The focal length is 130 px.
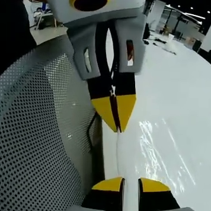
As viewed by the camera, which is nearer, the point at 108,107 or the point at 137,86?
the point at 108,107

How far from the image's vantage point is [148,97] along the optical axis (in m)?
0.329

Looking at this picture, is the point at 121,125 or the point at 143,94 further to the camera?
the point at 143,94

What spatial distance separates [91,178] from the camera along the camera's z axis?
17.2 centimetres

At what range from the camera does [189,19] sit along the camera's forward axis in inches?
133.56

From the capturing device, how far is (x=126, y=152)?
20.8 centimetres

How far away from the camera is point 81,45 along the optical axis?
112 millimetres

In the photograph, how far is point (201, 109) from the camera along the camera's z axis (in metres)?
0.335

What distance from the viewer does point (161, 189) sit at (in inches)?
2.71

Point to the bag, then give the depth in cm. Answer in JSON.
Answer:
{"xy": [161, 144], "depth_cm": 22.5}

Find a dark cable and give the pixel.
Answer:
(89,132)

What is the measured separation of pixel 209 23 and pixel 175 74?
308.0 centimetres

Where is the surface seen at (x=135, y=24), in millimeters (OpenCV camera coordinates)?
(23, -75, 94)

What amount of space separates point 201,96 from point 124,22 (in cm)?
48.0

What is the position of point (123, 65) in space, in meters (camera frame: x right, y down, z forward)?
(0.016, -0.039, 0.116)

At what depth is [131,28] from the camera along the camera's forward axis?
0.097m

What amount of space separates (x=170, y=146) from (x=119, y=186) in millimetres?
189

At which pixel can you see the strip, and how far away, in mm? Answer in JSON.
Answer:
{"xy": [119, 145], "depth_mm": 217}

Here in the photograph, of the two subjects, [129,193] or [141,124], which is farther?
[141,124]

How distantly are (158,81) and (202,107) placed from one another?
0.190 metres
